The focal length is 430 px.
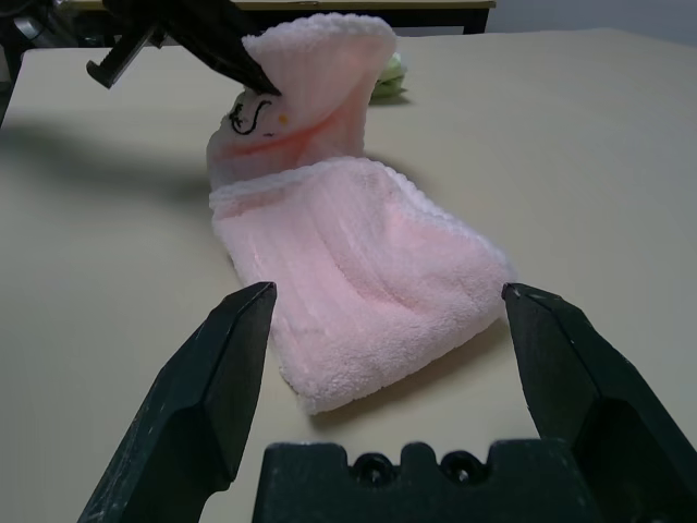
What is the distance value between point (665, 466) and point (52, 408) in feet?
0.609

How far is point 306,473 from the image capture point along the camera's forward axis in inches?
2.44

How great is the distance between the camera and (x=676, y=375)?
0.197 meters

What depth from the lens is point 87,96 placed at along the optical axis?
43.1cm

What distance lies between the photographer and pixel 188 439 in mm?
79

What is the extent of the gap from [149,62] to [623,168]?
549 mm

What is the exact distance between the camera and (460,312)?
0.188 m

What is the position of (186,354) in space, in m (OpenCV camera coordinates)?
(-0.033, 0.020, 0.089)

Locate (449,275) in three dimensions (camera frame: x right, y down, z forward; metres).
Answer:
(0.047, 0.007, 0.196)

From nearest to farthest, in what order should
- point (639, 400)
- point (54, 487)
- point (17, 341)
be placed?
point (639, 400)
point (54, 487)
point (17, 341)

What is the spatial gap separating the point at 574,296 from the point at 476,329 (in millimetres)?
81

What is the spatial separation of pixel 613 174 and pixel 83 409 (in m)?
0.416

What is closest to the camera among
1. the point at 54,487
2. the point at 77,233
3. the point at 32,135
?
the point at 54,487

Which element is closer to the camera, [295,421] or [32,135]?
[295,421]

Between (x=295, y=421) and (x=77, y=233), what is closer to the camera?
(x=295, y=421)

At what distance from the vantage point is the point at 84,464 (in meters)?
0.144

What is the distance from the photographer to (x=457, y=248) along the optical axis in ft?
0.668

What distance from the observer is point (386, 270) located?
0.205 meters

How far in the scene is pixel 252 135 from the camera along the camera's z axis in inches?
11.49

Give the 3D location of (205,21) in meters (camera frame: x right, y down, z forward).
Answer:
(-0.082, -0.138, 0.246)

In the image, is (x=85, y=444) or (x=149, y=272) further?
(x=149, y=272)

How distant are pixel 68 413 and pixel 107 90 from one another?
401mm

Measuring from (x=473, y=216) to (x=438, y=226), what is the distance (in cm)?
9.3
